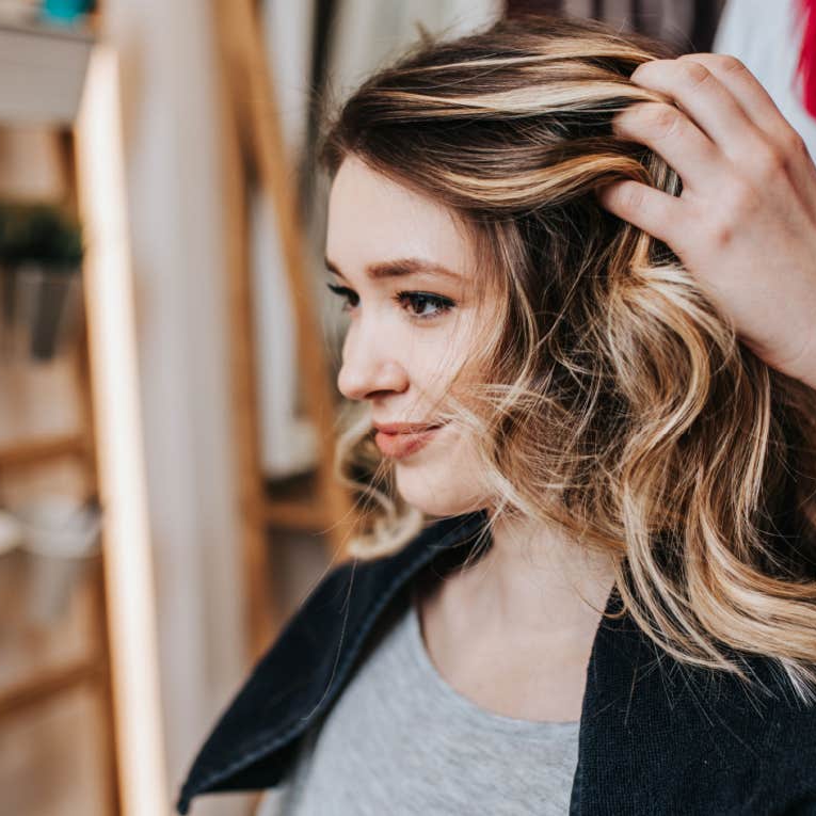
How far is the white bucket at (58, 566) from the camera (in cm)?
156.2
